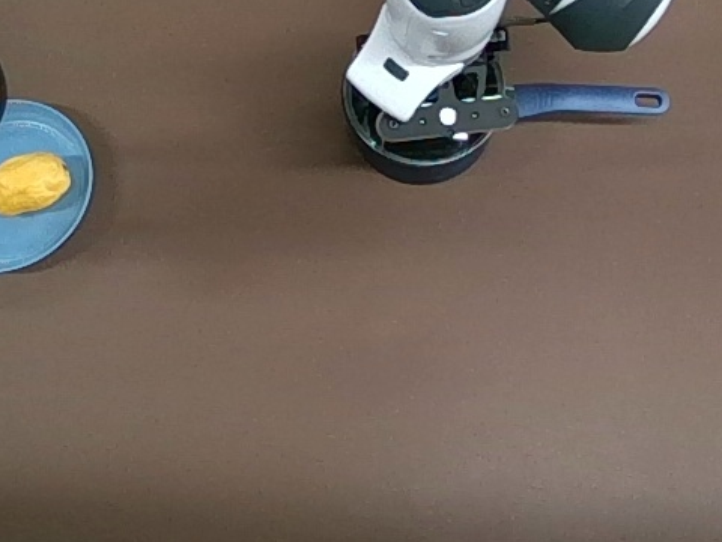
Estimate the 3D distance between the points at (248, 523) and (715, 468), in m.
0.48
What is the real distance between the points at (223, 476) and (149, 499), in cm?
7.7
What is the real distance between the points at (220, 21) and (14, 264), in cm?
36.0
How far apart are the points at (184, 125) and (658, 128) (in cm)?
54.3
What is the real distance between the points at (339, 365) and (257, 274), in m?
0.13
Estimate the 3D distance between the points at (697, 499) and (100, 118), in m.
0.77
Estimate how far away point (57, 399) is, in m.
1.02
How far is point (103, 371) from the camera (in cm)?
103.3
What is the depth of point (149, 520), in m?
0.99
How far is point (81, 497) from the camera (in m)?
0.99
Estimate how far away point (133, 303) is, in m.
1.06
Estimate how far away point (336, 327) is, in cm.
104.9
